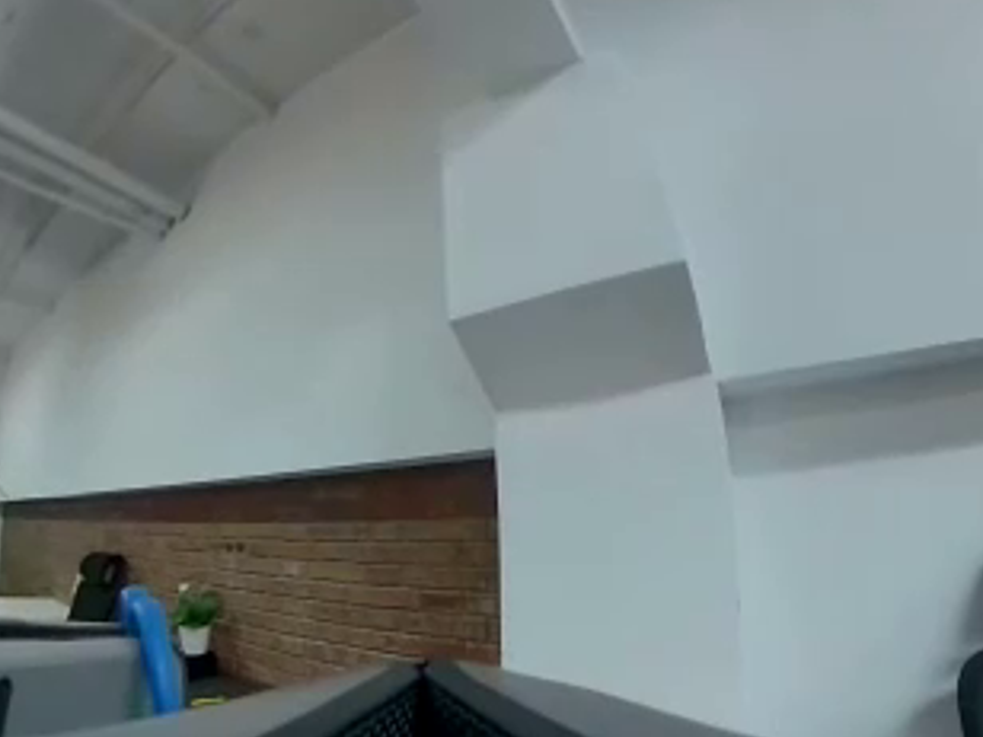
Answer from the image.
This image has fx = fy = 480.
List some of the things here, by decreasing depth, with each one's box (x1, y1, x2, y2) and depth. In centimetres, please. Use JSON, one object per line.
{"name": "black mesh office chair", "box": [67, 552, 128, 622], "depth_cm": 196.4}
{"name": "green potted plant", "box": [172, 584, 223, 657], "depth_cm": 144.2}
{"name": "blue chair", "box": [115, 584, 188, 715], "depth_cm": 12.5}

